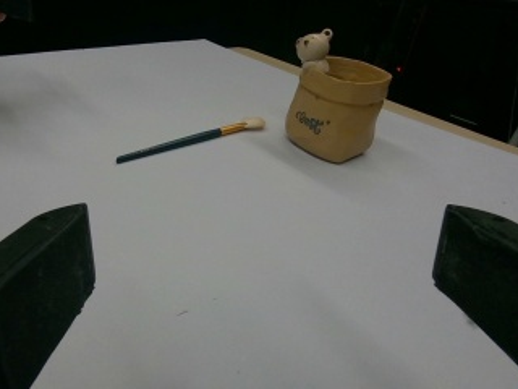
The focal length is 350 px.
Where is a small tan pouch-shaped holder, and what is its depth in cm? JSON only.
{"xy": [337, 104], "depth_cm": 29.6}
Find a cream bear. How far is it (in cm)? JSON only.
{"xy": [313, 44], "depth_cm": 29.8}
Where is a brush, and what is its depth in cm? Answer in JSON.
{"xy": [253, 123], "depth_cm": 37.1}
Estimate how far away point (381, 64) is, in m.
1.849
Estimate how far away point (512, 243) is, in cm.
6.6
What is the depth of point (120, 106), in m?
0.401
